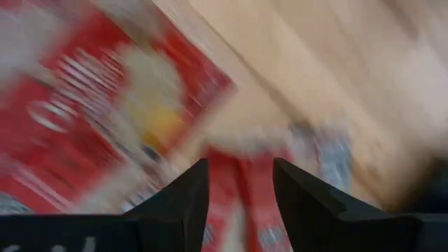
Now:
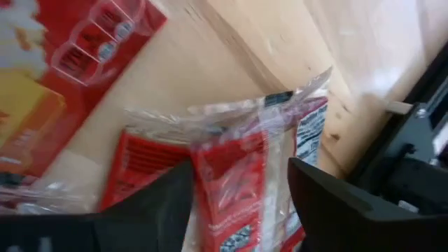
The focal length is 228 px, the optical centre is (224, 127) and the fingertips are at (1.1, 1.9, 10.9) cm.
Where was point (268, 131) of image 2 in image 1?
[295, 154]
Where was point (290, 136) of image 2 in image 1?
[314, 161]
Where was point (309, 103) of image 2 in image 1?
[328, 134]
